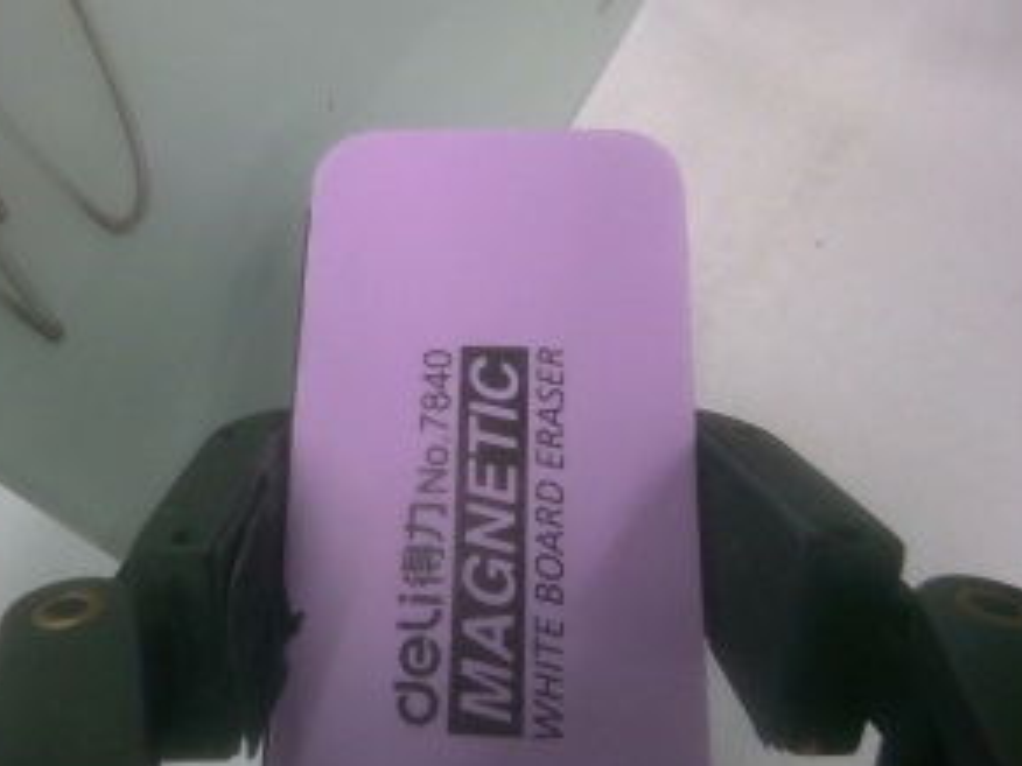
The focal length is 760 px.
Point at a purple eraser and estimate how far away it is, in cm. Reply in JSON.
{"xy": [488, 715], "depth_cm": 7.5}
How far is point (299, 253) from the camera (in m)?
0.129
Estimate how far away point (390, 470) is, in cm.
8.1
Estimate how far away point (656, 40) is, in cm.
21.8
